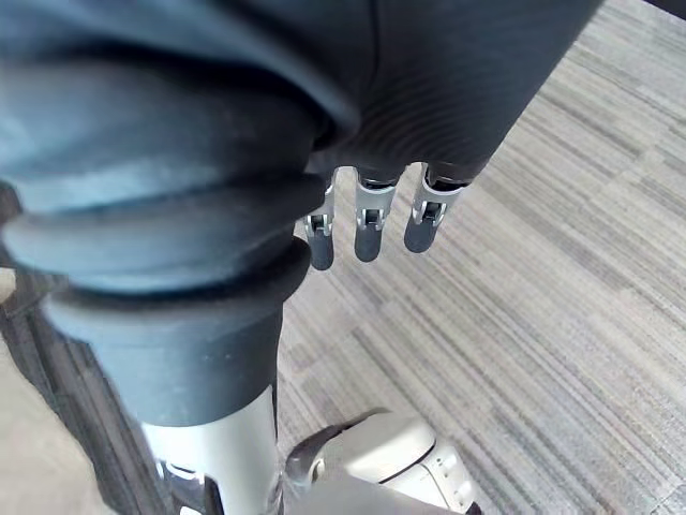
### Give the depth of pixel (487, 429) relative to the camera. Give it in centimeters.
41.3cm

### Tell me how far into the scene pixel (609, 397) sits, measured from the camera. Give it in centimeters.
40.1cm

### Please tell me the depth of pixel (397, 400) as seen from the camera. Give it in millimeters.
445mm

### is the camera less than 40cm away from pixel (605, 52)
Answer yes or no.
no

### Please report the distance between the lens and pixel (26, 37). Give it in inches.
1.5in

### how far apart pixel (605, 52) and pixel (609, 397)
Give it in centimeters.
62.0cm

